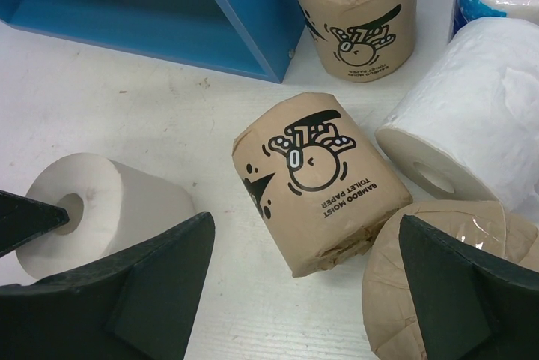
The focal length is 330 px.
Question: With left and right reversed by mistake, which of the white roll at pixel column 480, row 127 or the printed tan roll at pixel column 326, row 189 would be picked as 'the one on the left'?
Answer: the white roll

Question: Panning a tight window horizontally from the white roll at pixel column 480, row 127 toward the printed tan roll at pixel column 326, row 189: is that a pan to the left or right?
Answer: left

